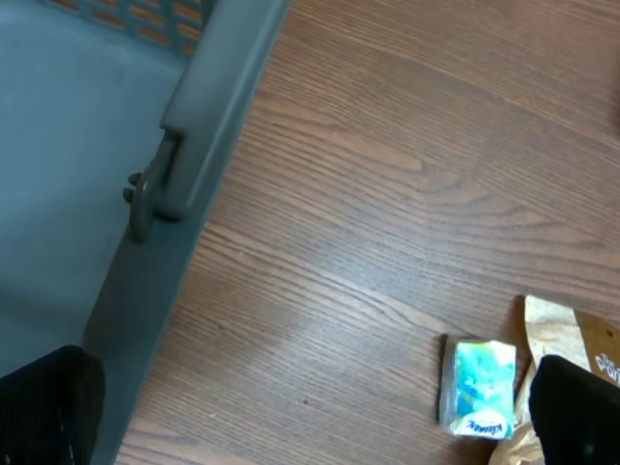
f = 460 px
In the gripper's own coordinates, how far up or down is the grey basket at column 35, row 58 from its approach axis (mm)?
27 millimeters up.

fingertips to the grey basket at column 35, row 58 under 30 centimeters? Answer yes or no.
No.

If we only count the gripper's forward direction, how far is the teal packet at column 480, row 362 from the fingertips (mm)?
About 197 millimeters.

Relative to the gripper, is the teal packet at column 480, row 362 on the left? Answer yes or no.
No.

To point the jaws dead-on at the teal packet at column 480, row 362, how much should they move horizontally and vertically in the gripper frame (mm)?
132 millimeters right, 187 millimeters down.

